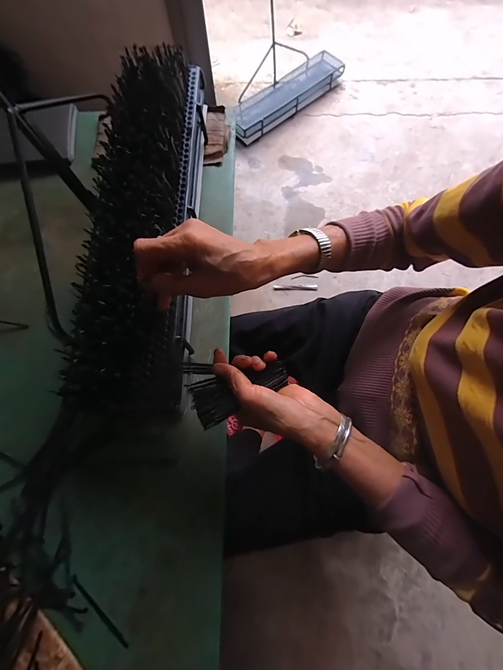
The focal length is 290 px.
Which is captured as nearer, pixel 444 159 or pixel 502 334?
pixel 502 334

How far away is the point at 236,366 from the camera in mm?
348

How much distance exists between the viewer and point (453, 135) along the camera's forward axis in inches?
55.69

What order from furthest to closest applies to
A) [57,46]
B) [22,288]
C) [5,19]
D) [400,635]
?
[57,46], [5,19], [400,635], [22,288]

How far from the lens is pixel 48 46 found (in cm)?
119.2

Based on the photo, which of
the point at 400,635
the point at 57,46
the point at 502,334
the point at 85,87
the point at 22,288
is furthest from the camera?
the point at 85,87

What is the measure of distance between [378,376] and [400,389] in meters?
0.037

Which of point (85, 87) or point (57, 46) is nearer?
point (57, 46)

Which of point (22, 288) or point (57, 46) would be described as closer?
point (22, 288)

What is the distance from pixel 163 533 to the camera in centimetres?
40.3

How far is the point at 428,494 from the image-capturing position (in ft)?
0.925

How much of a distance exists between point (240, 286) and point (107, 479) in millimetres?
348

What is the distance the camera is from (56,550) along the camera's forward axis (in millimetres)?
393

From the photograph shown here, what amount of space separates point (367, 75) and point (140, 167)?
1772 mm

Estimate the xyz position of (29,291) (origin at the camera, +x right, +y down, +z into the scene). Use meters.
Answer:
(-0.393, -0.078, 0.517)

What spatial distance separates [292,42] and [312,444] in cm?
229.8

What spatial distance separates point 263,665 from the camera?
2.644 feet

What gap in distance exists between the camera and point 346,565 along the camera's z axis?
874 millimetres

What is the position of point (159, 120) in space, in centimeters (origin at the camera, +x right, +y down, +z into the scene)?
(-14.1, -32.7, 44.6)

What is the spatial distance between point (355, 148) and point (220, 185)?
116.9cm

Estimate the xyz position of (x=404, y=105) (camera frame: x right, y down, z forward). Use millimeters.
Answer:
(768, -1155, 1470)

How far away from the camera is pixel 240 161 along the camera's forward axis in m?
1.357

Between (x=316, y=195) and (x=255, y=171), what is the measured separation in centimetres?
30.3
